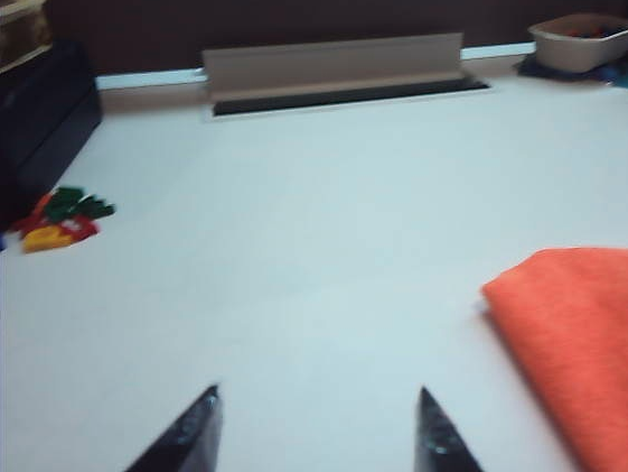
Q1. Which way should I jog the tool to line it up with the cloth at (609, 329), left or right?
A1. right

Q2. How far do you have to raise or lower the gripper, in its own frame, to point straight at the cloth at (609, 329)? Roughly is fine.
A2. down by 0.12 m

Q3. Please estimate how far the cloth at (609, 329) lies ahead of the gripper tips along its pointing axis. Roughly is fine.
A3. 0.15 m

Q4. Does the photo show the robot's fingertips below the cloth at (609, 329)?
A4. yes

